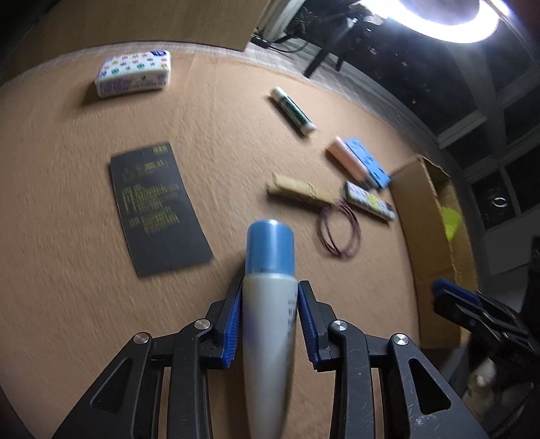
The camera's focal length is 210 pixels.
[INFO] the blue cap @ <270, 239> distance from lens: 10.4 cm.
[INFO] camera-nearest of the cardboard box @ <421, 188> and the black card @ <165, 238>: The black card.
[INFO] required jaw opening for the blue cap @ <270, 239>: 2.5 cm.
